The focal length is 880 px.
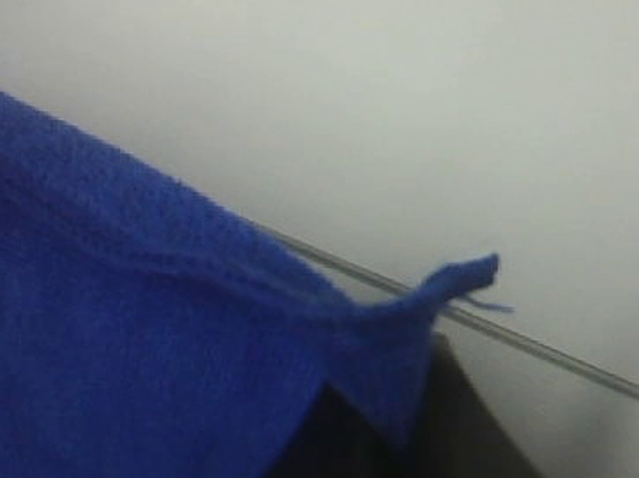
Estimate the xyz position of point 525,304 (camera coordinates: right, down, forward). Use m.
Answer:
(0.053, 0.017, 0.225)

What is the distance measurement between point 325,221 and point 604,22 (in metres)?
0.11

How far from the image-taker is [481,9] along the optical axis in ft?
0.89

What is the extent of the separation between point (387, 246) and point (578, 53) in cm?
8.5

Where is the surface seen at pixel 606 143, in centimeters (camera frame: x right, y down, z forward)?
(8.1, -2.7, 24.3)

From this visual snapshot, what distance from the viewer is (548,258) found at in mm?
230

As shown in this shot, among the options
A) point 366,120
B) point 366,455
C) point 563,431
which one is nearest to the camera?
point 366,455

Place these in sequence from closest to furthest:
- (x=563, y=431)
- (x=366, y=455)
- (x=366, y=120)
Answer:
1. (x=366, y=455)
2. (x=563, y=431)
3. (x=366, y=120)

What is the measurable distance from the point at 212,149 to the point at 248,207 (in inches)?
0.92

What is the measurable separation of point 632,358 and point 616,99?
0.08 m

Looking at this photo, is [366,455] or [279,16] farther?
[279,16]

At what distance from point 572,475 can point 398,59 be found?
0.428 feet

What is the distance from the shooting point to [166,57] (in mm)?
281

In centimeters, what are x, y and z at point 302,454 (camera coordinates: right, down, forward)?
(-0.2, 2.1, 8.8)

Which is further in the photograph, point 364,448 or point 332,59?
point 332,59

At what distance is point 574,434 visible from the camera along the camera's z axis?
0.21 meters

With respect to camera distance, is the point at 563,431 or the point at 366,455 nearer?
the point at 366,455

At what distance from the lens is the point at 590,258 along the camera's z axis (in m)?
0.23

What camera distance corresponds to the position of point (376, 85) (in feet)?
0.86

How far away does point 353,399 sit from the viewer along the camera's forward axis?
99 mm

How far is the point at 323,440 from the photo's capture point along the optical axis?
0.297 ft

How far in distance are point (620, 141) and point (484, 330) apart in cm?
6.9

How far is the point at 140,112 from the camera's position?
10.73 inches
